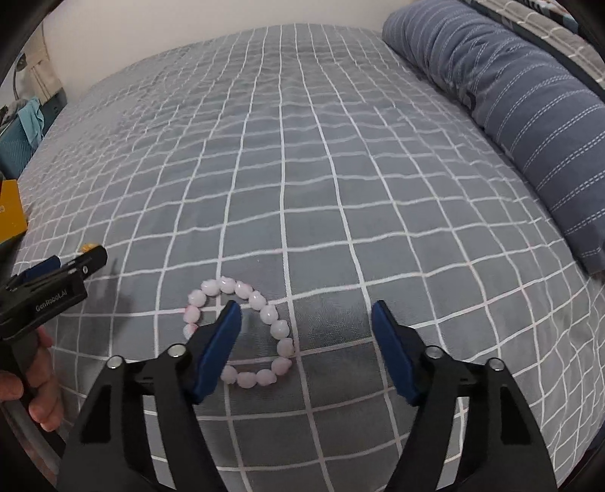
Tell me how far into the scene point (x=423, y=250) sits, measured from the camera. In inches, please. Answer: 6.7
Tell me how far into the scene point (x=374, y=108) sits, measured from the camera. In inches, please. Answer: 12.5
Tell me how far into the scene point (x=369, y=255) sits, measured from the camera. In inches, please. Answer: 6.7
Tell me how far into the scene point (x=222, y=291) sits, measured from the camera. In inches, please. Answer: 5.9
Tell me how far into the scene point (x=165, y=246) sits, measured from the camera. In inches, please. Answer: 6.8
